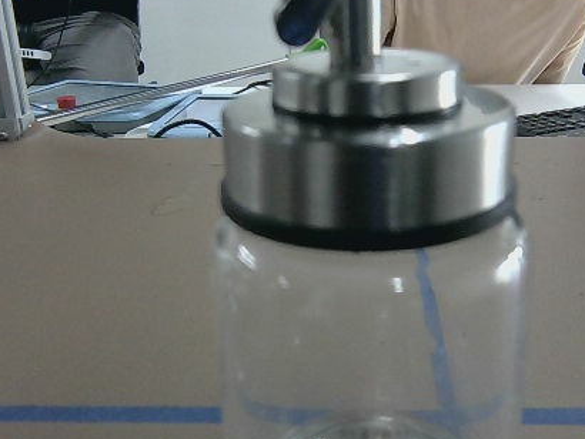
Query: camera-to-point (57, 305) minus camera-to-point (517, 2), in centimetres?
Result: -86.0 centimeters
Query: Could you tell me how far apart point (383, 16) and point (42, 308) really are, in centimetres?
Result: 107.5 centimeters
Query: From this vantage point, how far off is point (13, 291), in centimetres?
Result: 39.8 centimeters
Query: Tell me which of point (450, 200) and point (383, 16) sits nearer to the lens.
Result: point (450, 200)
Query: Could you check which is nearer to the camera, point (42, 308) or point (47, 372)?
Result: point (47, 372)
